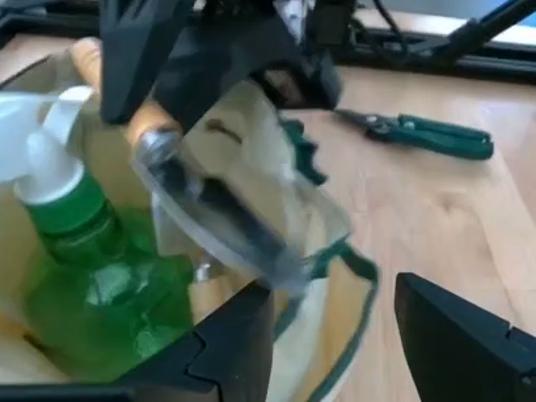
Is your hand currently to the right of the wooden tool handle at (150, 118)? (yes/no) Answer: yes
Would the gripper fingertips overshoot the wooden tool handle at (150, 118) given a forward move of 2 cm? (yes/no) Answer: no
